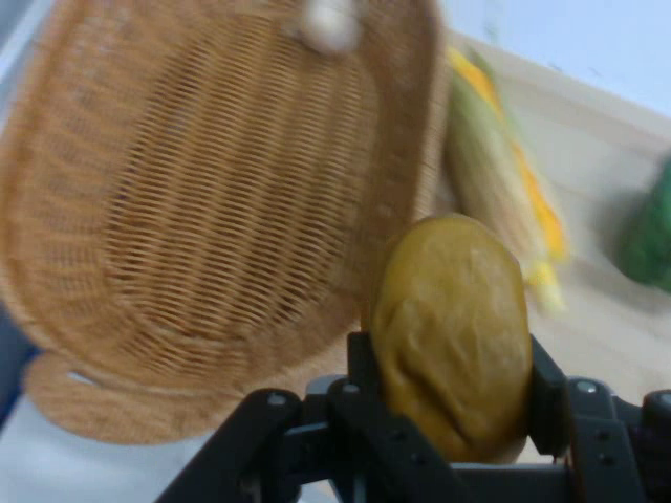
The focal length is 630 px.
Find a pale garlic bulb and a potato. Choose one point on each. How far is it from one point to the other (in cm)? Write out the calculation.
Pale garlic bulb: at (326, 22), depth ≈ 46.5 cm
Potato: at (454, 333), depth ≈ 15.1 cm
Offset across the image ≈ 19.0 cm
Depth offset = 46.5 − 15.1 = 31.4 cm
Straight-line distance = √(offset across the image² + depth offset²) = √(19.0² + 31.4²) = 36.7 cm
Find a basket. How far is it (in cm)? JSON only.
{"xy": [210, 210], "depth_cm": 42.8}
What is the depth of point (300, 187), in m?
0.431
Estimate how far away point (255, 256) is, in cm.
41.5
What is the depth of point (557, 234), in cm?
38.0
